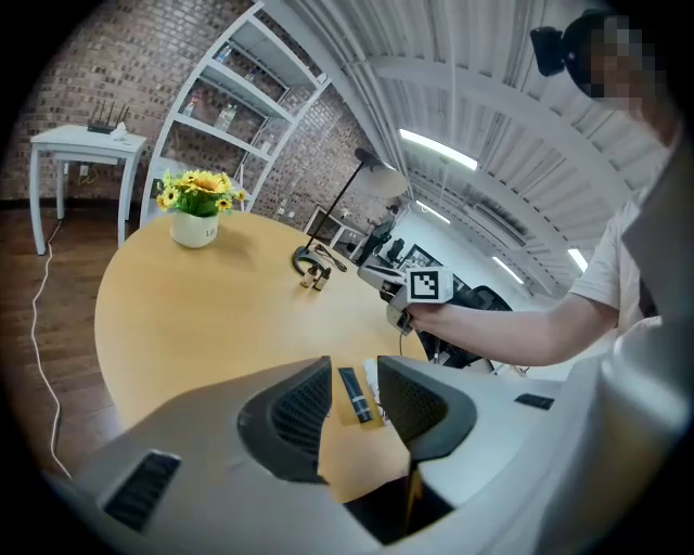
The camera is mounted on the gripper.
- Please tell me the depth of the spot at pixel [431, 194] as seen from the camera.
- Approx. 4256 mm.
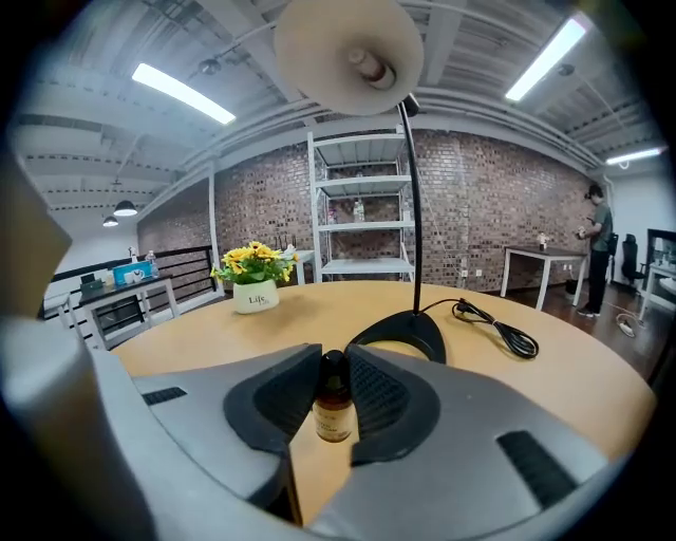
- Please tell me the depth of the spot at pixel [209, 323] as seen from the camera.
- Approx. 328 mm.
